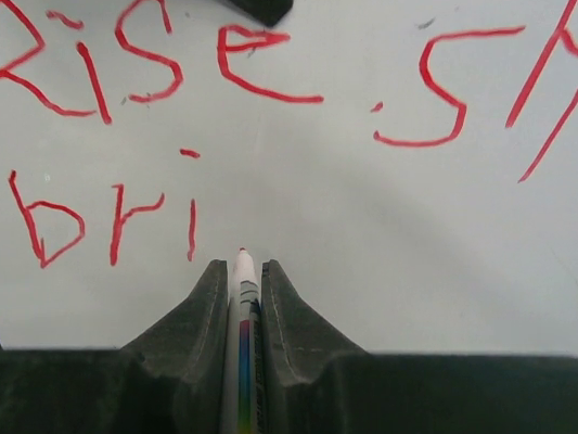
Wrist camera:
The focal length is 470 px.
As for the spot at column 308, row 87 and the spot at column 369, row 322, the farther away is the spot at column 369, row 322.
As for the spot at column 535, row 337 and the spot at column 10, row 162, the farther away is the spot at column 535, row 337.
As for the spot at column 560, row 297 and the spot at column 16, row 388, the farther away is the spot at column 560, row 297.
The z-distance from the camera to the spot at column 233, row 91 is nineteen centimetres.
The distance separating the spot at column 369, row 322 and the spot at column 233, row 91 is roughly fifteen centimetres.
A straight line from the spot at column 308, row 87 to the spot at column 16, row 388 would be seventeen centimetres long.
